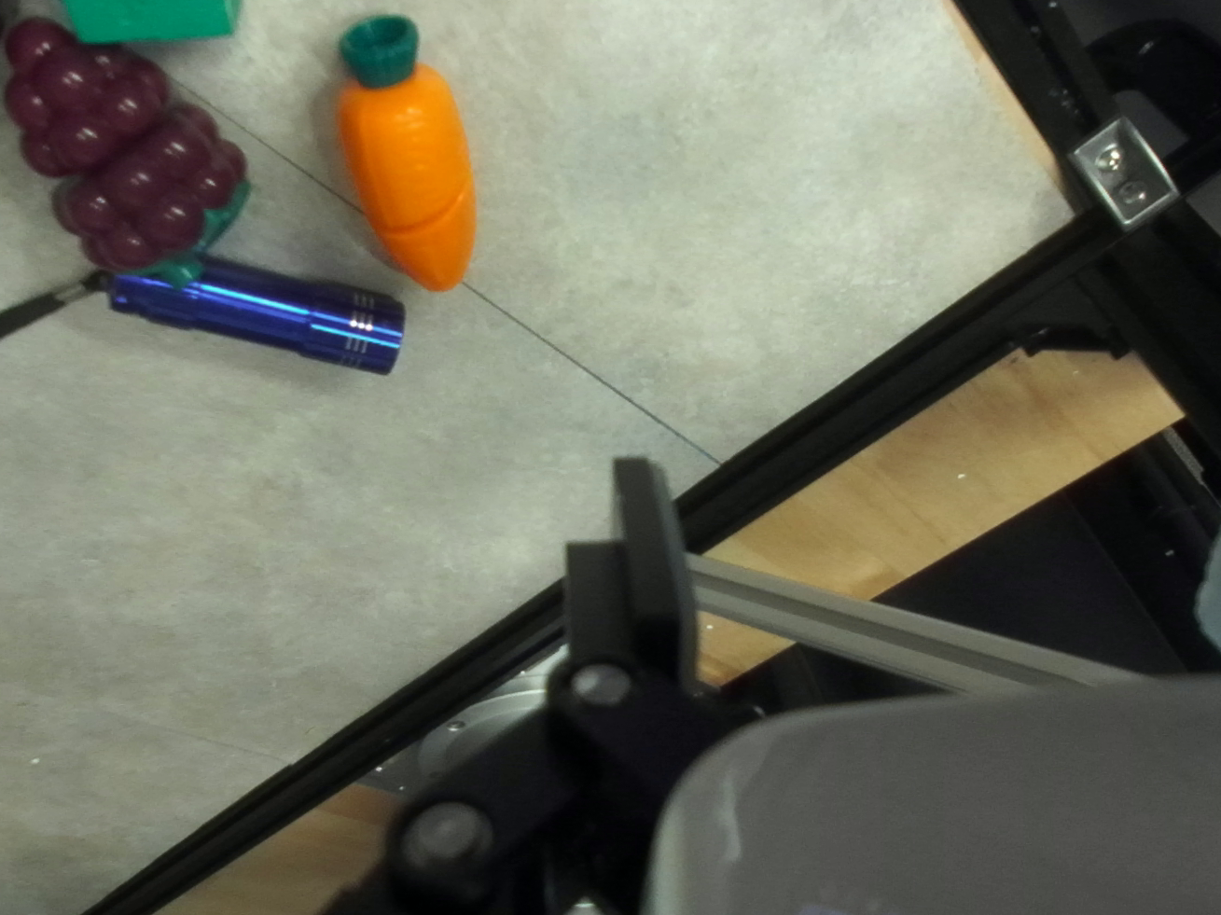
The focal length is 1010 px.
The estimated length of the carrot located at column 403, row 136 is 3.1 in.
